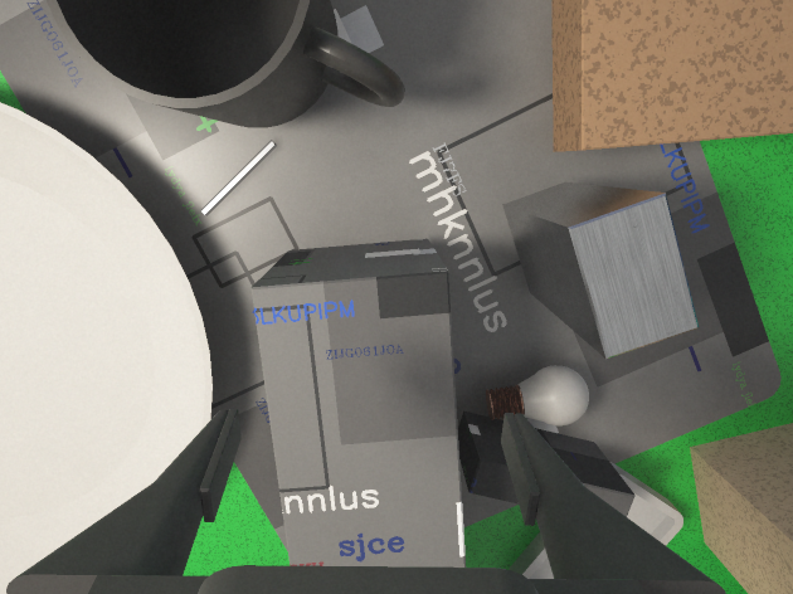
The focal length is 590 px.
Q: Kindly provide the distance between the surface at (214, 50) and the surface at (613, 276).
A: 8.3 inches
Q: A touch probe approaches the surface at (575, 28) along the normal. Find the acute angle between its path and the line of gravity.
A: 89°
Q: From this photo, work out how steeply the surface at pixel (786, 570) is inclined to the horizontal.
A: 90°
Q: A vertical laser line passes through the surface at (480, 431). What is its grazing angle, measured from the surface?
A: 0°
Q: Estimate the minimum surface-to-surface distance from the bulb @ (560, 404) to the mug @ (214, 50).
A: 6.0 inches
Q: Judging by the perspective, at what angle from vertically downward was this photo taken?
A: 13°
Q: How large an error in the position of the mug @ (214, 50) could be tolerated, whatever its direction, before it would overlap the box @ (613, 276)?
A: 2.8 inches
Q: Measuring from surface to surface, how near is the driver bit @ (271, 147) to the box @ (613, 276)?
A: 4.6 inches
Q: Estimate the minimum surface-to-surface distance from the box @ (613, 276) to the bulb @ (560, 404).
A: 1.5 inches
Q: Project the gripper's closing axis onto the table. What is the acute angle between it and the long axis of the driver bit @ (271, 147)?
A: 44°
